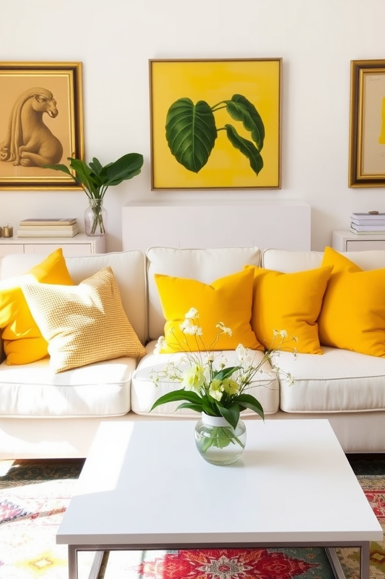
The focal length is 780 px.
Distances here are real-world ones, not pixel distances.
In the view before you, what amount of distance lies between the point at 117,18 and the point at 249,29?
0.87m

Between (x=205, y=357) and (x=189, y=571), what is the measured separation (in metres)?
1.01

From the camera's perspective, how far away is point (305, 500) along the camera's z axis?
226 centimetres

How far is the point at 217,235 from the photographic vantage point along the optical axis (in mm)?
4941

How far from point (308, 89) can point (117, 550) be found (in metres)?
3.61

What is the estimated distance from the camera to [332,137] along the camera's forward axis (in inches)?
205

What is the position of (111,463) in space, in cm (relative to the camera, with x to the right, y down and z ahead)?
(-26, 55, 253)

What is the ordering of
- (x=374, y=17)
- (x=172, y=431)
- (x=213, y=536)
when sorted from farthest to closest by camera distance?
(x=374, y=17), (x=172, y=431), (x=213, y=536)

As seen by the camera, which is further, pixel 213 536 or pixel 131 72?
pixel 131 72

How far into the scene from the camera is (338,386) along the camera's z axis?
3.13m

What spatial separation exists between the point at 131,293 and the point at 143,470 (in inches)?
53.3

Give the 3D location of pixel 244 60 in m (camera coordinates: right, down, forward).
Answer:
(0.34, -1.50, 5.05)

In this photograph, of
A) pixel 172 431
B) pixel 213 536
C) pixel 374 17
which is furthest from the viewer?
pixel 374 17

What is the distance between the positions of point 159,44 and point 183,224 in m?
1.21

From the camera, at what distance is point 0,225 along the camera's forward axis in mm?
5315

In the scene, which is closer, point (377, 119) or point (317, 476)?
point (317, 476)

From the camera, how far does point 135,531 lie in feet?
6.93

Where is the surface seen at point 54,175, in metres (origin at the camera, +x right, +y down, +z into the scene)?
(-0.92, -0.76, 5.21)

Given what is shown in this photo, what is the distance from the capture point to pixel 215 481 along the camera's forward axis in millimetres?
2377

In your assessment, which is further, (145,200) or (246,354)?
(145,200)

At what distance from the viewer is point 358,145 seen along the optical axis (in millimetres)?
5187

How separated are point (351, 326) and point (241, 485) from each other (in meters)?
1.28

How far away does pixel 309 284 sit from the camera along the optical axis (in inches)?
137
